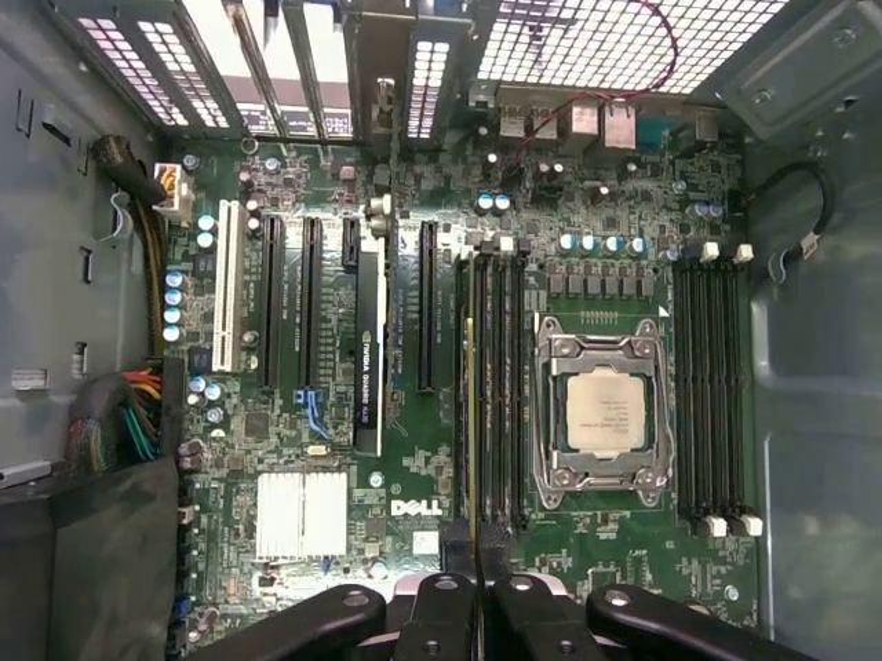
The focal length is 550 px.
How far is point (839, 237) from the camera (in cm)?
25.6
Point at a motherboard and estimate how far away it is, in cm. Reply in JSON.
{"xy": [433, 338], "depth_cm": 28.9}
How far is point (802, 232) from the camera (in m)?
0.277
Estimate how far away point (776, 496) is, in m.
0.292
